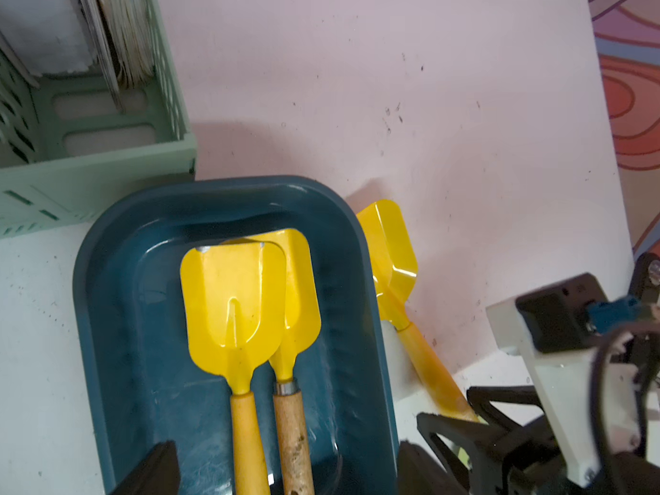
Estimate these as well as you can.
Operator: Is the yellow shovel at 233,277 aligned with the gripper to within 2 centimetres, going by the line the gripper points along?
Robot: no
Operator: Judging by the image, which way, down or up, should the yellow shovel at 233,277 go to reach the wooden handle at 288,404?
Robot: down
